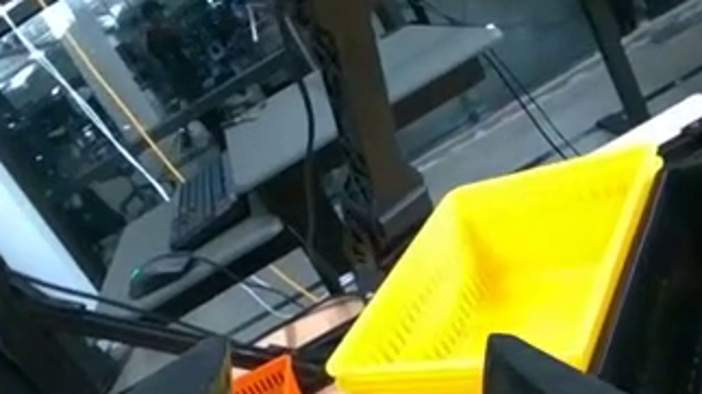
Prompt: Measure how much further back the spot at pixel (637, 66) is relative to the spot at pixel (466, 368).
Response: about 3.4 m

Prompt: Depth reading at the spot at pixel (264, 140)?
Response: about 1.3 m

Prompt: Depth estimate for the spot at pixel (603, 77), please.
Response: about 3.7 m

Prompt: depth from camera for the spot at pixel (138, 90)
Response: about 3.8 m

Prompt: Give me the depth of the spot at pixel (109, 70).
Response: about 3.8 m

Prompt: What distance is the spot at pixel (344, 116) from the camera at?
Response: about 0.6 m

